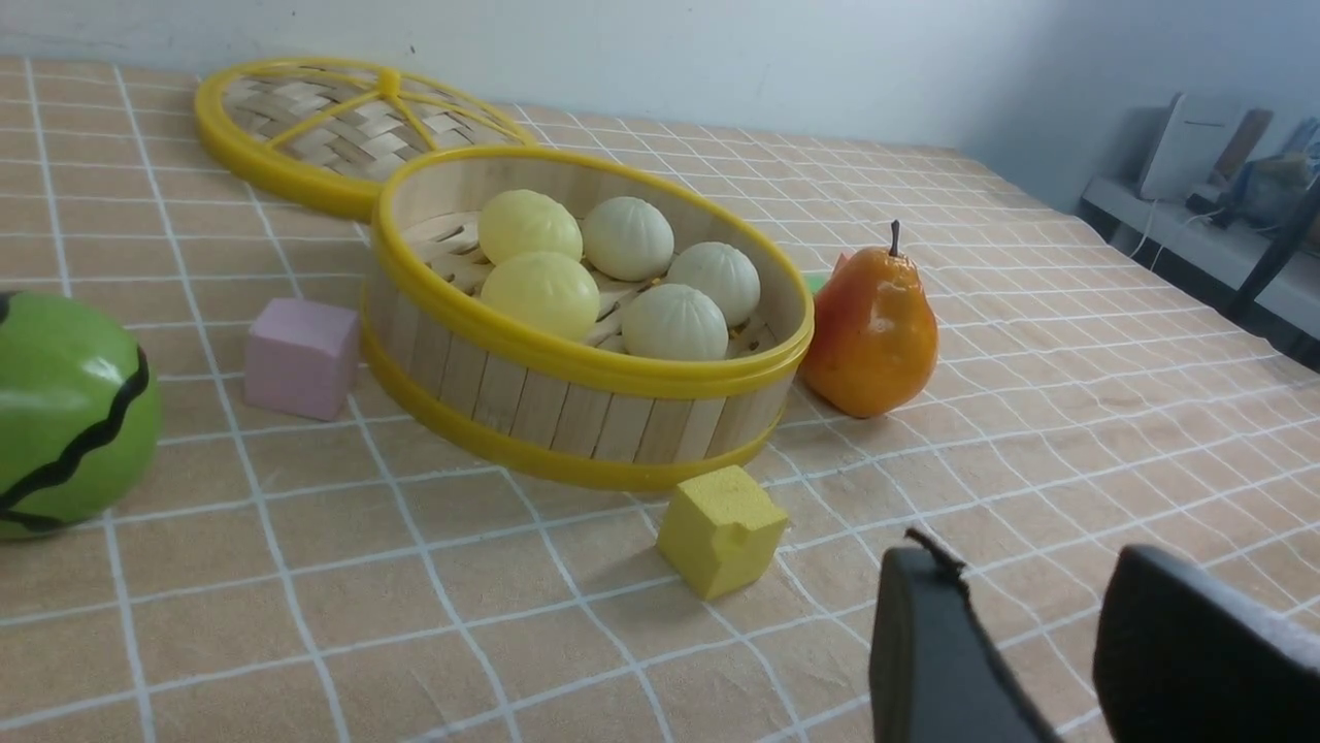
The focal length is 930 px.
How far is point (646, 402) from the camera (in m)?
0.38
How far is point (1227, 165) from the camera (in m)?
1.42
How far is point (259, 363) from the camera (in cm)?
37.0
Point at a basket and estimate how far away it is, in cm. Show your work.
Pixel: (584, 414)
Endpoints: (376, 253), (788, 390)
Size in pixels = sqrt((788 - 376)**2 + (390 - 253)**2) = 434 px
Real size ~ 19.5 cm
Distance from the camera = focal length * real size / size in pixels = 930 * 19.5 / 434 = 41.8 cm
